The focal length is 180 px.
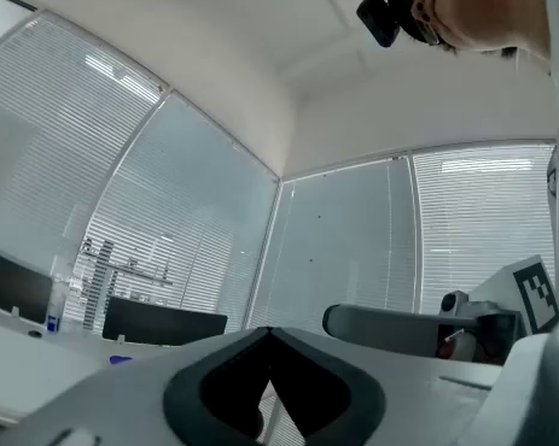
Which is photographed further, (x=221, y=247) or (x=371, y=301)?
(x=221, y=247)

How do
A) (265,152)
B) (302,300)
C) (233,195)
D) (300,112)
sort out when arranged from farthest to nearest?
1. (300,112)
2. (265,152)
3. (233,195)
4. (302,300)

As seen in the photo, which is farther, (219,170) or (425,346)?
(219,170)

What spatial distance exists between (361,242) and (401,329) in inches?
43.66

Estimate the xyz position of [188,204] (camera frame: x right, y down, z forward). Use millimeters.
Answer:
(-572, -127, 1082)

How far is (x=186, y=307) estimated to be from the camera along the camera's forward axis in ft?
3.257

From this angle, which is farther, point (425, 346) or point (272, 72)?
point (272, 72)

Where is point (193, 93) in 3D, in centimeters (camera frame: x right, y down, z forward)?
(-60.7, -96.5, 112.0)

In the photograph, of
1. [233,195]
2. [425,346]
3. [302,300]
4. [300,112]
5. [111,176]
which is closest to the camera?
[425,346]

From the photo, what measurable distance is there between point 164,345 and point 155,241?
0.626m

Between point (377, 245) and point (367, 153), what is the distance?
0.746 metres

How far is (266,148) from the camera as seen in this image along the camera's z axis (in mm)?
1689

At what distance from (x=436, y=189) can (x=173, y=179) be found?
5.283ft

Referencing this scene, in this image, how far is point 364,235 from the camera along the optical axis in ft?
3.633

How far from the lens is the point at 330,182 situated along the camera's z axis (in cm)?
145.1

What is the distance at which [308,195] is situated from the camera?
153.5 centimetres

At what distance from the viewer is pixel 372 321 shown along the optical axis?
0.097m

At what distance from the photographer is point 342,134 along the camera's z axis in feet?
5.261

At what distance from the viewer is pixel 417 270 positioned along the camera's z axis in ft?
2.754

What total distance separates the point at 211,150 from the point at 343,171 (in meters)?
1.016

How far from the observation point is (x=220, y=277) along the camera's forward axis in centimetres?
121.4

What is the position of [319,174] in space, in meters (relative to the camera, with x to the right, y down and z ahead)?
(0.346, -0.428, 1.564)

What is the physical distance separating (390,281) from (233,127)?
1569mm
